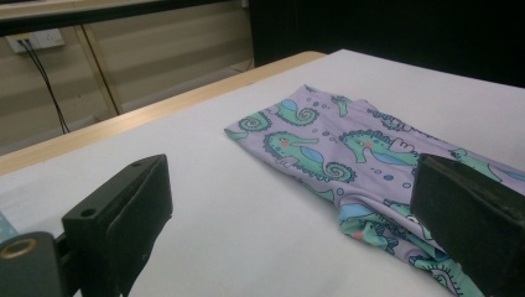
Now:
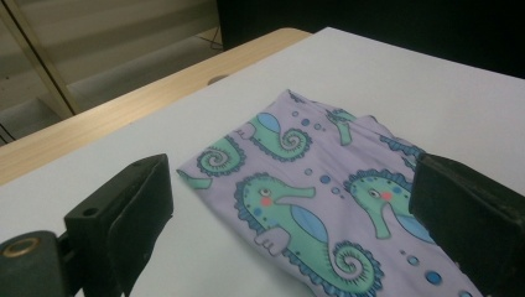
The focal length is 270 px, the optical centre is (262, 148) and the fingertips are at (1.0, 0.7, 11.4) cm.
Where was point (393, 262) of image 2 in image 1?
[364, 172]
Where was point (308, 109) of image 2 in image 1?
[319, 96]
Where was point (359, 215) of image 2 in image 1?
[347, 152]
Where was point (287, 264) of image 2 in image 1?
[295, 169]
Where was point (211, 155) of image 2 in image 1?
[248, 120]
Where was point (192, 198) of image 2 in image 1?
[233, 144]
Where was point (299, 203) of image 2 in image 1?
[306, 146]
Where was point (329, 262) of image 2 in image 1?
[322, 170]
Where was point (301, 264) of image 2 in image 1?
[304, 169]
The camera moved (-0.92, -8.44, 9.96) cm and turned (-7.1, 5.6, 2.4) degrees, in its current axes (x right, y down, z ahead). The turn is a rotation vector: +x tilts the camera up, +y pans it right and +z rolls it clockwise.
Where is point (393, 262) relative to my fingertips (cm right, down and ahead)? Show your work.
Same point in image 1: (364, 172)
Lens distortion: small
Corrected for the turn = (364, 172) rotated by (7.1, -5.6, -2.4) degrees = (335, 135)
Shift in y = 135 - 262 = -127 px
Pixels from centre = 135 - 148 = -13 px
Depth = (focal length * move down - pixels from centre * move ahead) / shift = (270 * (-8.44) - (-13) * 9.96) / (-127) = (-2278.8 - (-129.48)) / (-127) = -2149.32 / (-127) = 16.9 cm
Right of the camera ≈ 8.3 cm
Down from the camera ≈ 7.3 cm
From the fingertips = (right, down, depth) - fingertips = (8.3, 7.3, 16.9) - (1.0, 0.7, 11.4) = (7.3, 6.6, 5.5) cm
Between the fingers? no
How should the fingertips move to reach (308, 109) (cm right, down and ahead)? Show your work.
Same point in image 1: (319, 96)
Lens distortion: small
Corrected for the turn = (319, 96) rotated by (7.1, -5.6, -2.4) degrees = (290, 59)
Shift in y = 59 - 109 = -50 px
Pixels from centre = 59 - 148 = -89 px
Depth = (focal length * move down - pixels from centre * move ahead) / shift = (270 * (-8.44) - (-89) * 9.96) / (-50) = (-2278.8 - (-886.44)) / (-50) = -1392.36 / (-50) = 27.8 cm
Right of the camera = (x - centre x) * depth / focal length = (308 - 262) * 27.8 / 270 = 4.7 cm
Down from the camera = (y - centre y) * depth / focal length = (109 - 148) * 27.8 / 270 = -4.0 cm
From the fingertips = (right, down, depth) - fingertips = (4.7, -4.0, 27.8) - (1.0, 0.7, 11.4) = (3.7, -4.7, 16.4) cm
Between the fingers? no
